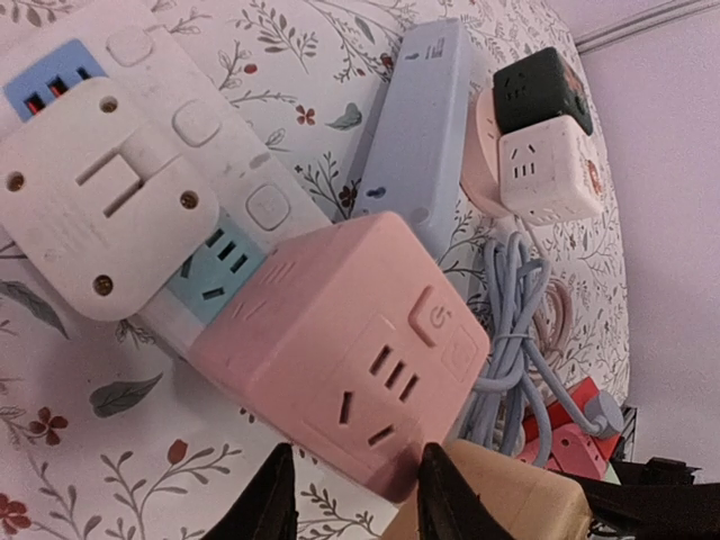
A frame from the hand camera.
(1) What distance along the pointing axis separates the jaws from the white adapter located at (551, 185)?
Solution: approx. 14.7 centimetres
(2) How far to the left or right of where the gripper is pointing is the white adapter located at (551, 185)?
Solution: right: 11.7 centimetres
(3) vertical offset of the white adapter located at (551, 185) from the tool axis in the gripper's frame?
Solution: up: 4.3 centimetres
